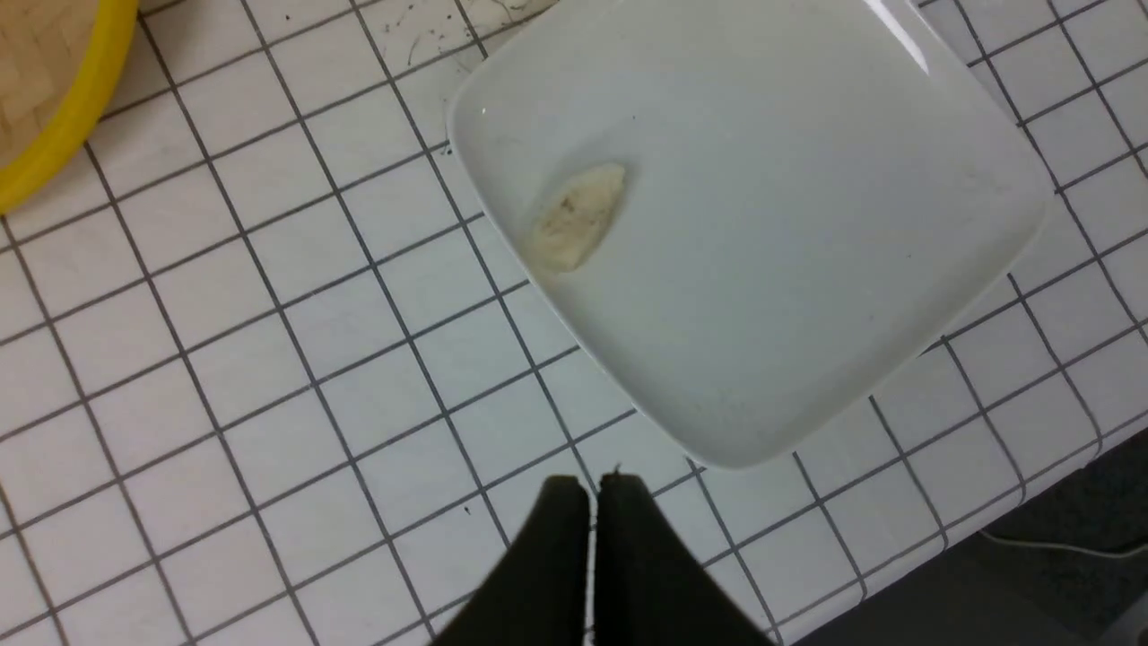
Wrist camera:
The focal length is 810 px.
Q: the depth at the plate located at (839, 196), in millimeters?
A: It's roughly 409 millimeters from the lens.
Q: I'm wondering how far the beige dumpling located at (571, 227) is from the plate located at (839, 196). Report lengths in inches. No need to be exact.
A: Roughly 6 inches.
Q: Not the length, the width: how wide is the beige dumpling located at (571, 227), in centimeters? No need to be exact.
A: About 3 centimeters.
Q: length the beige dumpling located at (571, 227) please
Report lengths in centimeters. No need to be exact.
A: It measures roughly 6 centimeters.
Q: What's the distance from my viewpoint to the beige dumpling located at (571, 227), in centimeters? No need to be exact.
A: Somewhere near 37 centimeters.
